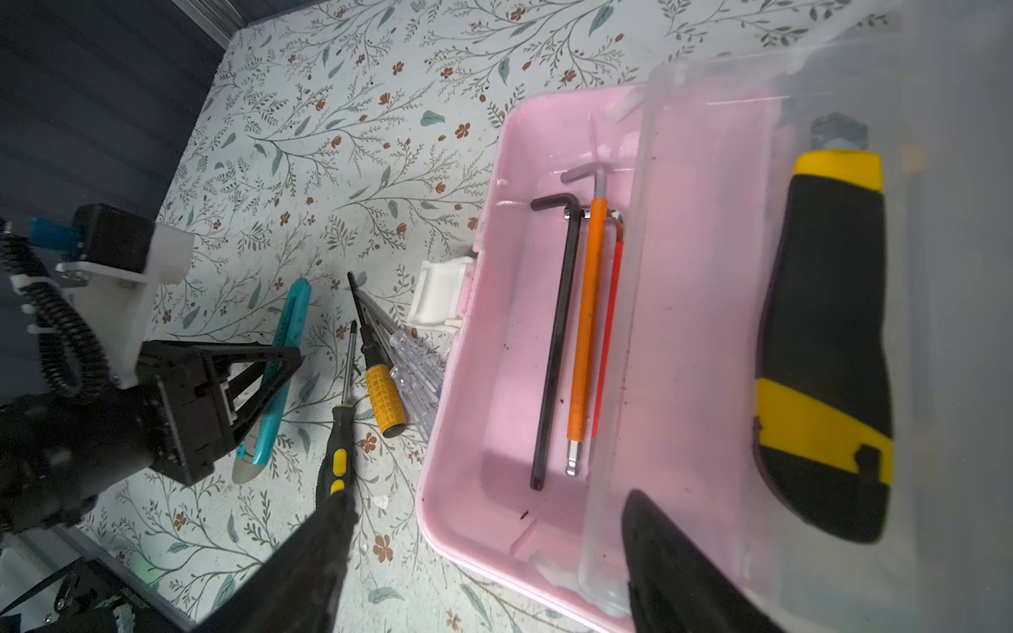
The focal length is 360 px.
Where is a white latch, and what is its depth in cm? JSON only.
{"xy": [438, 298], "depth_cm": 25.2}
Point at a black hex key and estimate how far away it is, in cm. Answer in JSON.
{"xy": [556, 339], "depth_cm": 24.9}
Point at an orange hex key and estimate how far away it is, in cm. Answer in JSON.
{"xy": [586, 328], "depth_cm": 24.0}
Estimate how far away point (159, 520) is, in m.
0.367
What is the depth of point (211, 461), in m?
0.210
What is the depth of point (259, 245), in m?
0.426
